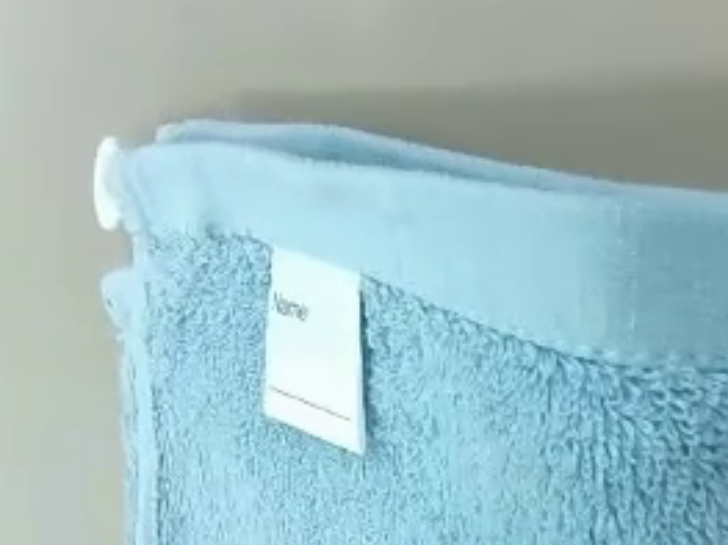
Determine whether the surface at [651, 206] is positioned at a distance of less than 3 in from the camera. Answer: nope
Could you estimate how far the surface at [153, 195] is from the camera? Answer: 8.4 in
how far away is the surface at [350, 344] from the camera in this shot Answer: 6.5 in
